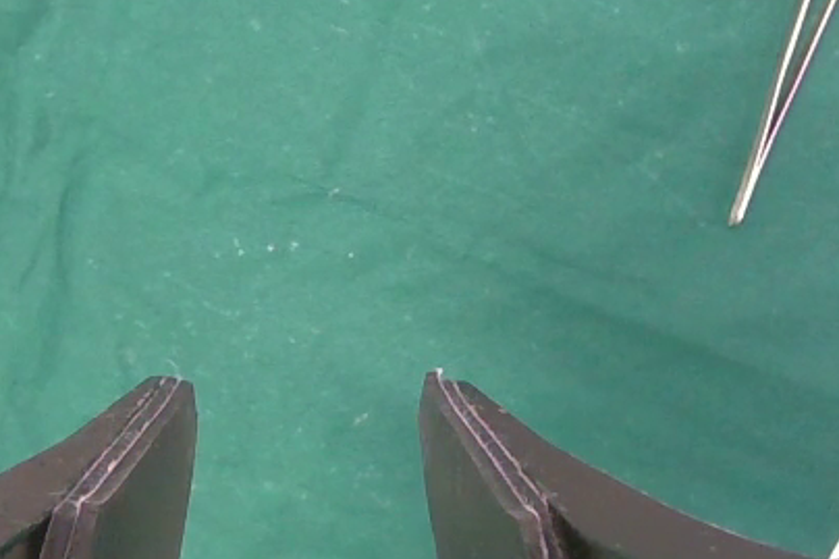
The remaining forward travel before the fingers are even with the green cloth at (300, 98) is 6.5 in.
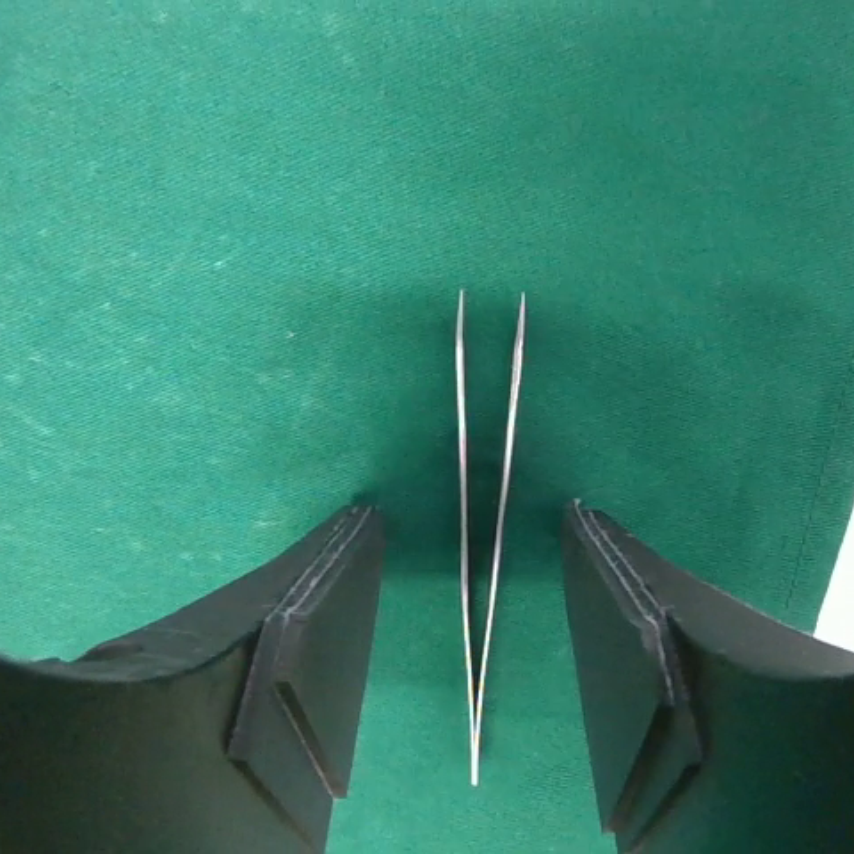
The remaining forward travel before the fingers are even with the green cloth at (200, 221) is 1.2 in.
